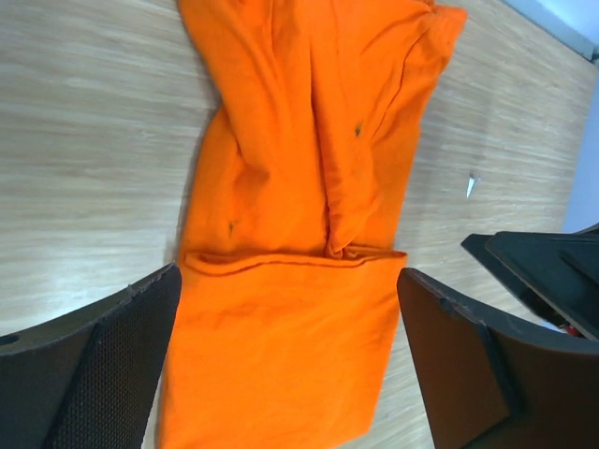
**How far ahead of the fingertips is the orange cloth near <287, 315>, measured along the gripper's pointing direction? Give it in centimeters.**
around 4.0 cm

